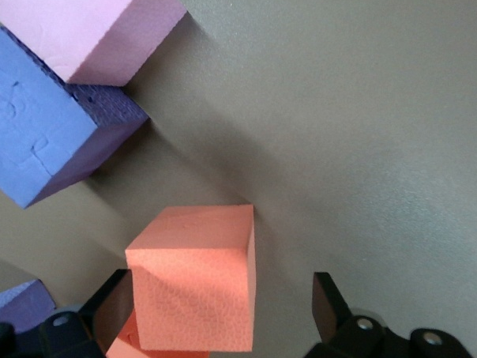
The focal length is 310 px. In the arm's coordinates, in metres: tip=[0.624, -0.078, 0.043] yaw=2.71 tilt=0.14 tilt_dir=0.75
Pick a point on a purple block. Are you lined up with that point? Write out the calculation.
Purple block: at (24, 306)
Going straight down, the gripper lands at: (223, 287)
Error right in the image ≈ -0.144 m
Error up in the image ≈ -0.038 m
Image right, in the arm's axes = (cos(yaw), sin(yaw)) = (cos(2.71), sin(2.71)) = (-0.908, 0.418)
Image up, in the arm's axes = (-sin(yaw), cos(yaw)) = (-0.418, -0.908)
Move = error right × image right + error up × image up = -0.144 × (-0.908, 0.418) + (-0.038) × (-0.418, -0.908) = (0.147, -0.026) m
Goal = tip + move = (0.624, -0.078) + (0.147, -0.026) = (0.771, -0.104) m
Length of the move = √(0.147² + (-0.026)²) = 0.149 m
Lined up (within 0.02 m)? 0.149 ≥ 0.02, so no
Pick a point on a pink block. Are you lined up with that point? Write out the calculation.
Pink block: at (191, 261)
Going straight down, the gripper lands at: (223, 287)
Error right in the image ≈ -0.014 m
Error up in the image ≈ 0.022 m
Image right, in the arm's axes = (cos(yaw), sin(yaw)) = (cos(2.71), sin(2.71)) = (-0.908, 0.418)
Image up, in the arm's axes = (-sin(yaw), cos(yaw)) = (-0.418, -0.908)
Move = error right × image right + error up × image up = -0.014 × (-0.908, 0.418) + 0.022 × (-0.418, -0.908) = (0.004, -0.026) m
Goal = tip + move = (0.624, -0.078) + (0.004, -0.026) = (0.628, -0.104) m
Length of the move = √(0.004² + (-0.026)²) = 0.026 m
Lined up (within 0.02 m)? 0.026 ≥ 0.02, so no
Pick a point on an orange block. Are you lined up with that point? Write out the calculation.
Orange block: at (125, 346)
Going straight down, the gripper lands at: (223, 287)
Error right in the image ≈ -0.055 m
Error up in the image ≈ -0.032 m
Image right, in the arm's axes = (cos(yaw), sin(yaw)) = (cos(2.71), sin(2.71)) = (-0.908, 0.418)
Image up, in the arm's axes = (-sin(yaw), cos(yaw)) = (-0.418, -0.908)
Move = error right × image right + error up × image up = -0.055 × (-0.908, 0.418) + (-0.032) × (-0.418, -0.908) = (0.063, 0.006) m
Goal = tip + move = (0.624, -0.078) + (0.063, 0.006) = (0.687, -0.072) m
Length of the move = √(0.063² + 0.006²) = 0.063 m
Lined up (within 0.02 m)? 0.063 ≥ 0.02, so no
